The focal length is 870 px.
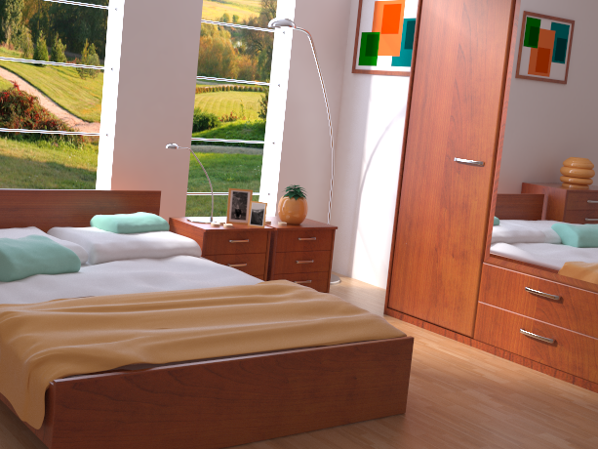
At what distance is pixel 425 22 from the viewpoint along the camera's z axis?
4.58m

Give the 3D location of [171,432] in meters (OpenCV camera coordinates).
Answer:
(-0.40, 0.64, 2.68)

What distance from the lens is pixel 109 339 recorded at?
2.77 metres

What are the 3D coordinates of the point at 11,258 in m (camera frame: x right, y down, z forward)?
(-1.15, 0.14, 3.40)

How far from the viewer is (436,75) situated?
4.53 metres

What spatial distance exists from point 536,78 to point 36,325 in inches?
99.6

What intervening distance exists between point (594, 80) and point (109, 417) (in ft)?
8.32

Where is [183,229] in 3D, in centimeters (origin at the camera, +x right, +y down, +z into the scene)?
(-62, 3, 461)

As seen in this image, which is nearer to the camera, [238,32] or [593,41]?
[593,41]

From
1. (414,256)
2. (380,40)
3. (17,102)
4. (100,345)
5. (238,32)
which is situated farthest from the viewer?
(238,32)

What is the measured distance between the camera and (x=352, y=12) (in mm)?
5695

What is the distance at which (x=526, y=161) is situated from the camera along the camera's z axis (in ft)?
13.5

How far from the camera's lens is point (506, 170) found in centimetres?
419

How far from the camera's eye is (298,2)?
5435 mm

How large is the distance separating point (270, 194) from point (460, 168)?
159cm

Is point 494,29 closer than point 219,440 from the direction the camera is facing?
No

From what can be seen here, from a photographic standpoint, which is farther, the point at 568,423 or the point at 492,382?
the point at 492,382

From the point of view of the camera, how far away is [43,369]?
250cm

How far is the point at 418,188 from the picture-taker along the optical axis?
4649 millimetres

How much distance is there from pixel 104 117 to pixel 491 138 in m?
2.15

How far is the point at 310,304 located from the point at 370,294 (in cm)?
193

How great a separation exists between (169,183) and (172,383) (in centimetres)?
256

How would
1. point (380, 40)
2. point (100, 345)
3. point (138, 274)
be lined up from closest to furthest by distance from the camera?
1. point (100, 345)
2. point (138, 274)
3. point (380, 40)
